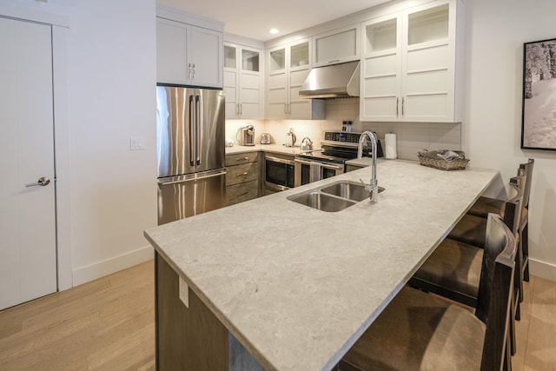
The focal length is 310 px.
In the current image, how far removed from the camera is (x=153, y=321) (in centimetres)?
216

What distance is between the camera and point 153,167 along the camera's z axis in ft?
10.0

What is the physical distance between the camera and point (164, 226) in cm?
144

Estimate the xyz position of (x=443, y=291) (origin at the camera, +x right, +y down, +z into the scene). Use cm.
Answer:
(79, 50, 148)

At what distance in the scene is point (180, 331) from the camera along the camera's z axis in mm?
1196

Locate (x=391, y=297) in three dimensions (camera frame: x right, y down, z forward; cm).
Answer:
(32, 32, 88)

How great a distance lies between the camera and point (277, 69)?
15.3 ft

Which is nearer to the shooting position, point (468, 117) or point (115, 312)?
point (115, 312)

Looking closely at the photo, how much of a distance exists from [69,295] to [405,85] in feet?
11.7

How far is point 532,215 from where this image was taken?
2.77 meters

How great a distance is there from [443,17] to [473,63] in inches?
20.7

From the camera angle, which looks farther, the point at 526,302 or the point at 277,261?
the point at 526,302

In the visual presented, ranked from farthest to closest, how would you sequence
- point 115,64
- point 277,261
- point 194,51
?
point 194,51, point 115,64, point 277,261

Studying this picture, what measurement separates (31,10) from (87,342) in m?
2.28

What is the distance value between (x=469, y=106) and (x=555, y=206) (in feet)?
3.71

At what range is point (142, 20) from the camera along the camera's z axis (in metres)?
2.81

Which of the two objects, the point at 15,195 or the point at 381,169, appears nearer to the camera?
the point at 15,195

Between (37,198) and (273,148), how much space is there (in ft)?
9.79

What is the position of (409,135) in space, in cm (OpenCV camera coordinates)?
(148, -56, 349)

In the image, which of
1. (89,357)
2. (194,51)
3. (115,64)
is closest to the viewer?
(89,357)

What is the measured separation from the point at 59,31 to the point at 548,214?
422 centimetres

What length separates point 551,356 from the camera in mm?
1839

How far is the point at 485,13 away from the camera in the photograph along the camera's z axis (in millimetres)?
2840
